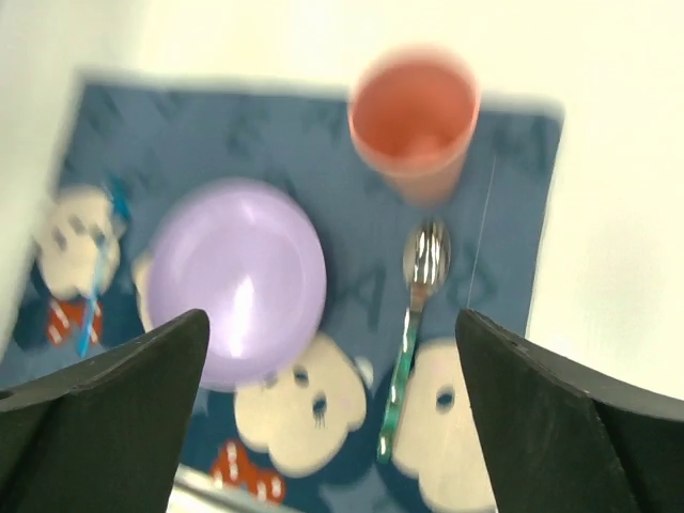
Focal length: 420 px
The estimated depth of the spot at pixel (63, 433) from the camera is 7 centimeters.
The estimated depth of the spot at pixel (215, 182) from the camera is 47 centimeters.
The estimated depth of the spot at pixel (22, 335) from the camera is 51 centimeters.
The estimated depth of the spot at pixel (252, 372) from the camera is 40 centimeters.
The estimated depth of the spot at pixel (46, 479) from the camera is 7 centimeters.
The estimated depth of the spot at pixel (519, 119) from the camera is 39 centimeters.
